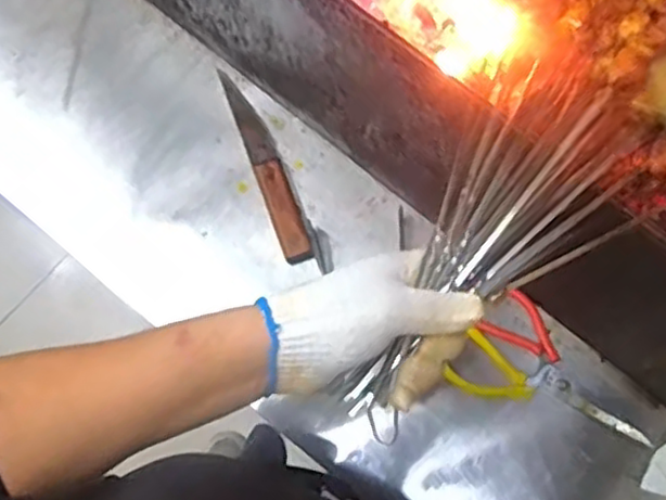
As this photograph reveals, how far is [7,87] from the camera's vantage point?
841mm

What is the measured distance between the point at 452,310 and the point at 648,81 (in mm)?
186

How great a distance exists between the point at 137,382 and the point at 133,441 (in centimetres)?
3.8

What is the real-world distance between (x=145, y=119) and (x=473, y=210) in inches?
18.00

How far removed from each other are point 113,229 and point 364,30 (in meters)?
0.369

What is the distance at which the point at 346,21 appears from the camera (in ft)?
1.875

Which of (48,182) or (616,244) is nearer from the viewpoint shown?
(616,244)

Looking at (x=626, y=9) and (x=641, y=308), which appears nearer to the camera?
(x=626, y=9)

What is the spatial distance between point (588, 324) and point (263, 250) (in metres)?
0.335

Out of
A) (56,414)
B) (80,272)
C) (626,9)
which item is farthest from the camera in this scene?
(80,272)

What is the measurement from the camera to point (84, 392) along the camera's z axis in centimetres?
42.7

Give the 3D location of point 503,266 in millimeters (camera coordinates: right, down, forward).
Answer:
(111, 11, 484)

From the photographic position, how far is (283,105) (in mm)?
797

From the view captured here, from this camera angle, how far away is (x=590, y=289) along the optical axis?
73.3 centimetres

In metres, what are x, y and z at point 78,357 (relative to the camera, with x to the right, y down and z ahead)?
(-0.145, 0.062, 0.438)

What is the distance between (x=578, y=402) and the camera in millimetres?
712

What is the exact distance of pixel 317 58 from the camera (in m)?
0.662

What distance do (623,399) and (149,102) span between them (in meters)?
0.575

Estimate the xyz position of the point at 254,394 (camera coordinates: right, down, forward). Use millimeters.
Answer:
(-48, 88, 460)

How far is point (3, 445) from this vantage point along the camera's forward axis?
409mm

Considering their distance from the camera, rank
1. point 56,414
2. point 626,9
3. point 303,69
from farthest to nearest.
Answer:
point 303,69
point 626,9
point 56,414

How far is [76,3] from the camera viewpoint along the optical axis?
868 mm
